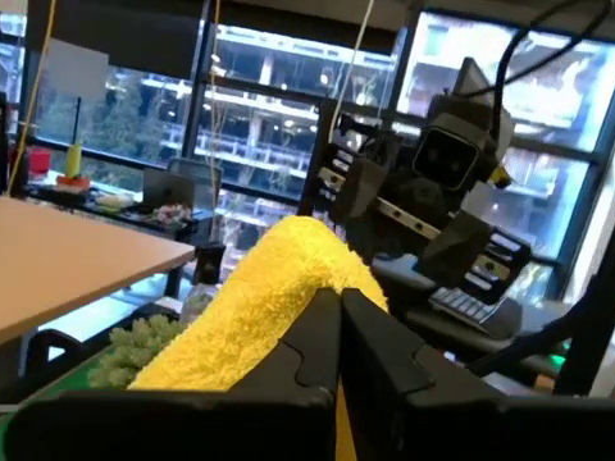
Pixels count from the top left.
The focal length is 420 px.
Question: Quick sanity check: pixel <277, 112> more than 900 cm out from the camera?
(1) Yes
(2) No
Answer: 2

Question: Estimate the real-world distance between pixel <147, 210> and pixel <277, 112>.
(1) 265 cm
(2) 168 cm
Answer: 2

Question: What's the distance from my viewpoint to pixel <147, 210>?
(1) 317 cm
(2) 217 cm
(3) 102 cm
(4) 149 cm
Answer: 2

